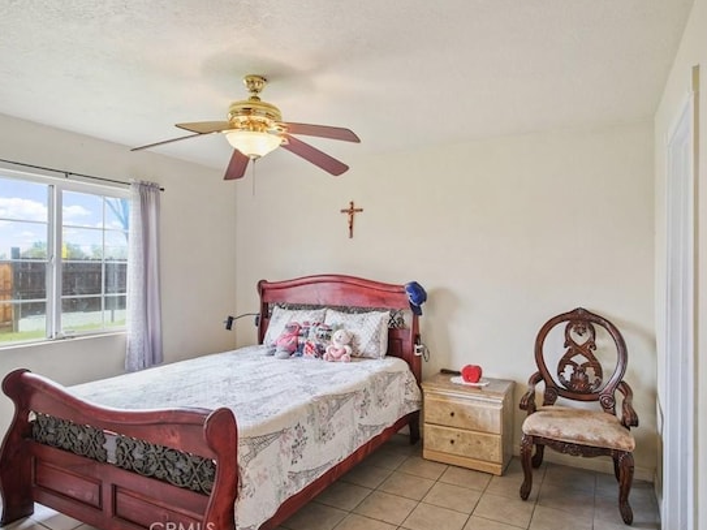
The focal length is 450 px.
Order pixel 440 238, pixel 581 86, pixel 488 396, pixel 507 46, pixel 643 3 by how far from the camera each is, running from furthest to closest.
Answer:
pixel 440 238, pixel 488 396, pixel 581 86, pixel 507 46, pixel 643 3

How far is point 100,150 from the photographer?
369 centimetres

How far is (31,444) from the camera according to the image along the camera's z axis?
2442mm

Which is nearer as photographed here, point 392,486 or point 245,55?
point 245,55

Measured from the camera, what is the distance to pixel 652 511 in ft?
8.78

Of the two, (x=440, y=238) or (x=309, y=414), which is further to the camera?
(x=440, y=238)

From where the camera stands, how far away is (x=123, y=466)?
6.98 ft

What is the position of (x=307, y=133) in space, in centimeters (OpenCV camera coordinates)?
(-24, -70, 238)

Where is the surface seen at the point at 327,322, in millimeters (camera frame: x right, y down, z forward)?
(-229, 507, 3946)

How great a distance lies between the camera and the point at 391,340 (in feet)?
12.7

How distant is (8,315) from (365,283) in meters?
2.71

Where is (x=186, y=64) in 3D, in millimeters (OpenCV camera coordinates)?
(-867, -1045, 2324)

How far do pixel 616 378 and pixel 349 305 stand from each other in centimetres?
215

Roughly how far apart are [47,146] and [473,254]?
11.2 ft

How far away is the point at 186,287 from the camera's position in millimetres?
4460

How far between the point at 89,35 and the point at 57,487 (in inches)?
88.9

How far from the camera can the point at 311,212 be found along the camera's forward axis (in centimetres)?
451

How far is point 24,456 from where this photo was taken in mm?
2438

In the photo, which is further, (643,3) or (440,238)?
(440,238)

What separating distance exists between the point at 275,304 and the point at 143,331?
1.23m

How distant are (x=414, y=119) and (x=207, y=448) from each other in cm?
245

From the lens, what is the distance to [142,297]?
3863 millimetres

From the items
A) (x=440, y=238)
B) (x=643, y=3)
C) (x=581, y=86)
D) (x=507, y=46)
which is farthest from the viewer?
(x=440, y=238)
